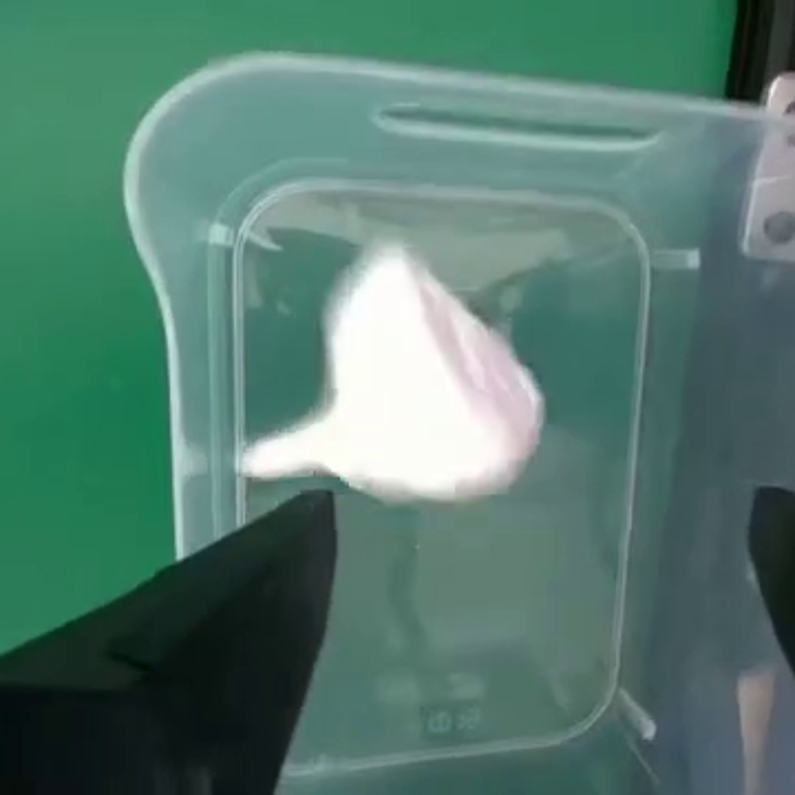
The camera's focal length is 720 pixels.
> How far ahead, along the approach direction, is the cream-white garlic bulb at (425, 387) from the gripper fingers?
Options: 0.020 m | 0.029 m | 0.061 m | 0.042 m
0.061 m
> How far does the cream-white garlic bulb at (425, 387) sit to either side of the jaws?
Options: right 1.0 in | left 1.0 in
left 1.0 in
